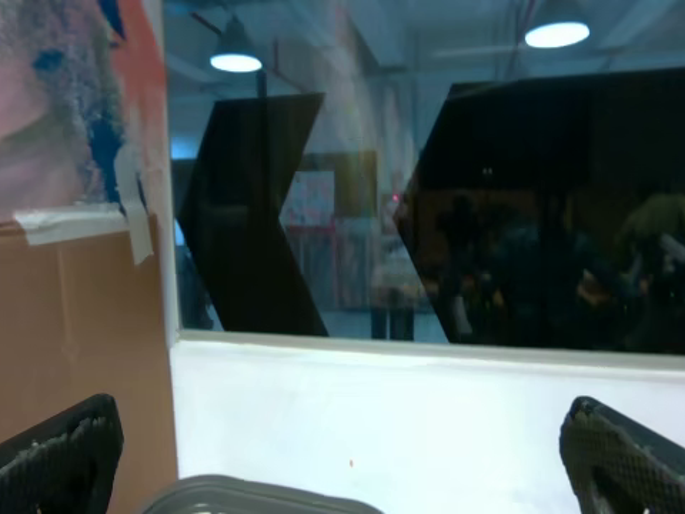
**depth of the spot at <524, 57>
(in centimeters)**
68.2 cm

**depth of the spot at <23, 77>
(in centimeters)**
56.5 cm

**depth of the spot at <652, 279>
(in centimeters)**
68.4 cm

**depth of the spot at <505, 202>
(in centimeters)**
71.4 cm

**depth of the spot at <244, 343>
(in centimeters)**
84.3 cm

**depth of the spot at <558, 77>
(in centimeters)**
67.5 cm

